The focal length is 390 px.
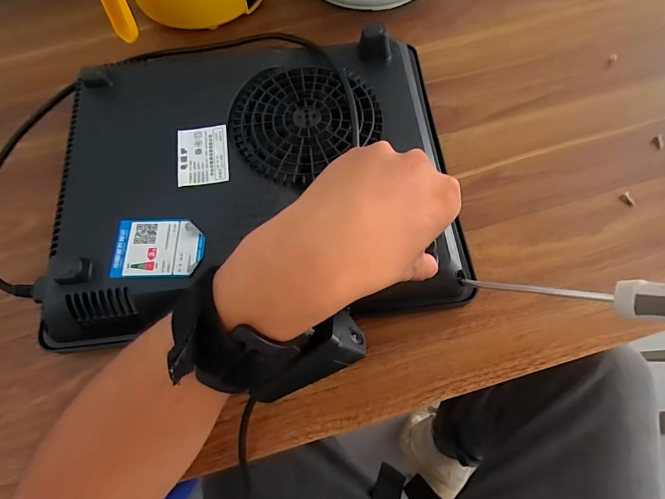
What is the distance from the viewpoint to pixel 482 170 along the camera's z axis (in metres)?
0.365

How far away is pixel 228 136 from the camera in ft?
1.062

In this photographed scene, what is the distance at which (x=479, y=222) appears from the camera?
34.1 cm

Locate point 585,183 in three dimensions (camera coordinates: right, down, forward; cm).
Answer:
(23.1, -6.1, 35.7)

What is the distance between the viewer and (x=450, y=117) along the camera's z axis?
0.391m

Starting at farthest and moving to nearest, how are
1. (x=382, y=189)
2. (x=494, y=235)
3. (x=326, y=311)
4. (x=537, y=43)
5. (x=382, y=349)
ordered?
(x=537, y=43), (x=494, y=235), (x=382, y=349), (x=382, y=189), (x=326, y=311)

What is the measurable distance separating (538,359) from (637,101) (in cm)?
28.8

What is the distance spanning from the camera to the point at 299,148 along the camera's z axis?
1.037ft

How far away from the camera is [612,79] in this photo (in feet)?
1.327

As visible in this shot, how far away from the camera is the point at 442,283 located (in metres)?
0.292

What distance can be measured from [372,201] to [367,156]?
3.4 cm

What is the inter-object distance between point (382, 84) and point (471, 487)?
439 millimetres

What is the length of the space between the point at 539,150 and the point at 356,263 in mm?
291

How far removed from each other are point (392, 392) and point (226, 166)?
217 mm

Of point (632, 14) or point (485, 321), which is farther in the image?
point (632, 14)

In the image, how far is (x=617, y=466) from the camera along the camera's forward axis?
39.4 cm

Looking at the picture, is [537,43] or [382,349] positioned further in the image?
[537,43]

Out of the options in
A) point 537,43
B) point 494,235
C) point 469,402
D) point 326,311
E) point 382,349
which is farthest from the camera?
point 469,402

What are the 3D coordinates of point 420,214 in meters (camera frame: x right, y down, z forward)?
(0.044, -0.018, 0.194)

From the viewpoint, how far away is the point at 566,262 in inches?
12.70

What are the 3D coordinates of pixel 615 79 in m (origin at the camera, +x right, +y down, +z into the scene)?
(0.292, -0.175, 0.403)

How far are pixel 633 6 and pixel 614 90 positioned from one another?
0.418 feet

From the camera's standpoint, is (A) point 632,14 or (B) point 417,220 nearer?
(B) point 417,220
